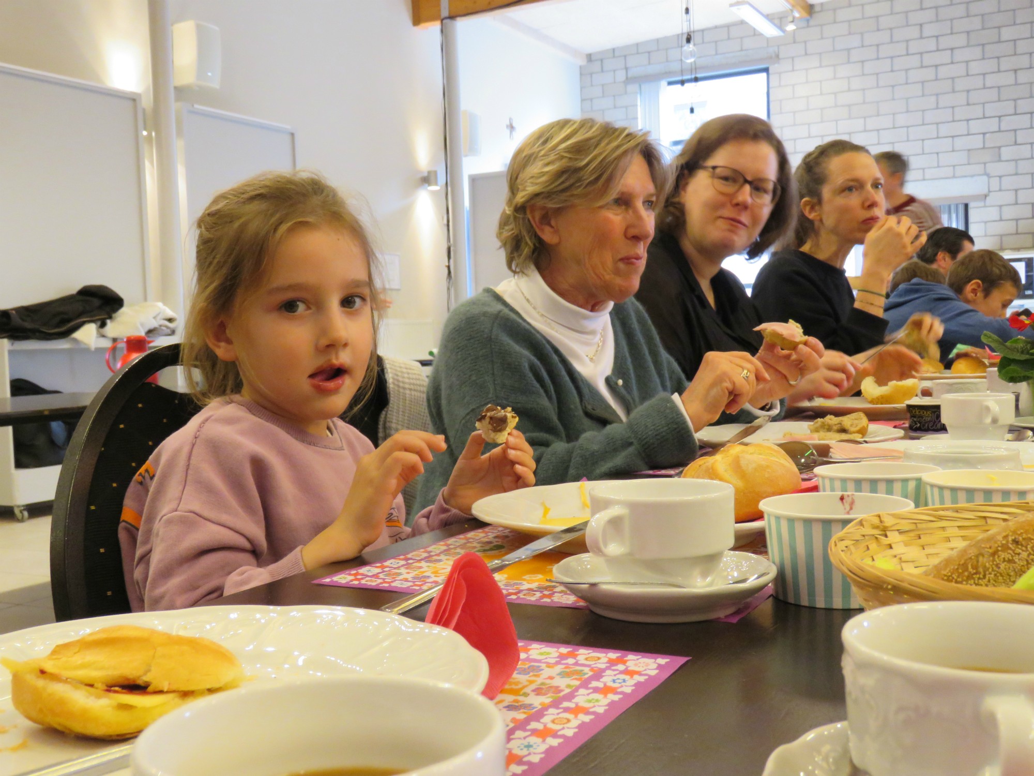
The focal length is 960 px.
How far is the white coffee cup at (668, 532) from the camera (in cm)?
72.1
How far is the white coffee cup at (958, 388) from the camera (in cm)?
213.1
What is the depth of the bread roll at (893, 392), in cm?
226.6
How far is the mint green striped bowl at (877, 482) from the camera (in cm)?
92.6
